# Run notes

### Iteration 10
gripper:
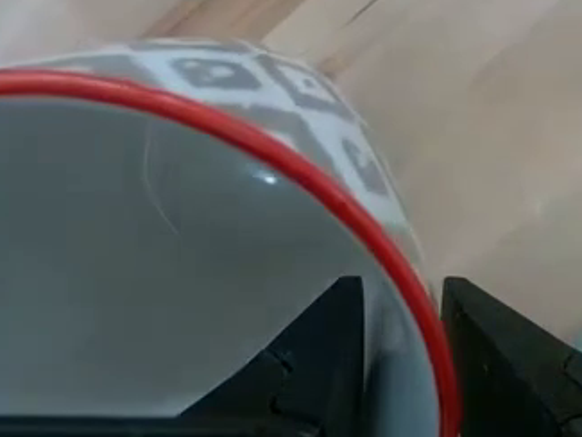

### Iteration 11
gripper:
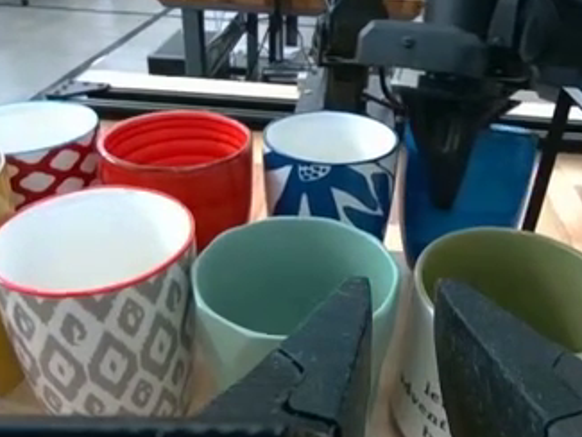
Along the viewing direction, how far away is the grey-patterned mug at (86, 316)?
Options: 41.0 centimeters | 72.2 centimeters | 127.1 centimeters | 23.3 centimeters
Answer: 23.3 centimeters
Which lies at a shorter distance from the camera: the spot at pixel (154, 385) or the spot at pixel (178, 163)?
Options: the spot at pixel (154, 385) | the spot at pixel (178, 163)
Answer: the spot at pixel (154, 385)
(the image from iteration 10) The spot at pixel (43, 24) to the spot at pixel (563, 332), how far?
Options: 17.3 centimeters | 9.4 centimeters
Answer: 17.3 centimeters
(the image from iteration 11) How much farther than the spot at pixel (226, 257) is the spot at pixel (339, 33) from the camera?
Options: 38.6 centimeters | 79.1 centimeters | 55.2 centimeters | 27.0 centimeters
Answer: 38.6 centimeters
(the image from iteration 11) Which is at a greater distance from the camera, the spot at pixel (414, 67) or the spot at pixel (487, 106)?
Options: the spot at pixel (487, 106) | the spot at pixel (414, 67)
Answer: the spot at pixel (487, 106)
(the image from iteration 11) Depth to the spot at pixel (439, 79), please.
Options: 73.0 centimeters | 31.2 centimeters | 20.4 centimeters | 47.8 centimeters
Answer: 31.2 centimeters
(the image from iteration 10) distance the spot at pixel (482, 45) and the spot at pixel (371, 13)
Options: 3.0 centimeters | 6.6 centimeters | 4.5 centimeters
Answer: 3.0 centimeters
